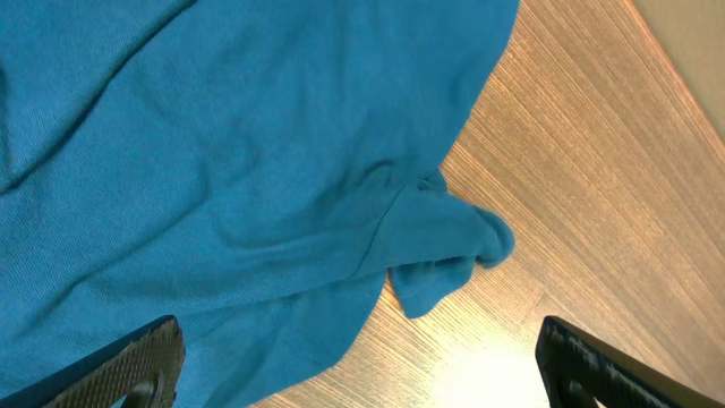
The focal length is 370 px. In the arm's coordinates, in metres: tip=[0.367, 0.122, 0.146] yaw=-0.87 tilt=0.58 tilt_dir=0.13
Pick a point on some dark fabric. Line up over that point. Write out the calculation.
Dark fabric: at (230, 129)
Where the gripper would land: (288, 266)
Error right in the picture ≈ -0.034 m
Error up in the picture ≈ 0.079 m
Picture right, in the arm's axes = (cos(yaw), sin(yaw)) = (cos(-0.87), sin(-0.87)) = (0.645, -0.764)
Picture up, in the arm's axes = (-sin(yaw), cos(yaw)) = (0.764, 0.645)
Move = error right × picture right + error up × picture up = -0.034 × (0.645, -0.764) + 0.079 × (0.764, 0.645) = (0.038, 0.077) m
Target = tip + move = (0.367, 0.122) + (0.038, 0.077) = (0.405, 0.199) m
Length of the move = √(0.038² + 0.077²) = 0.086 m
Lined up to begin with (within 0.02 m)? 0.086 ≥ 0.02, so no
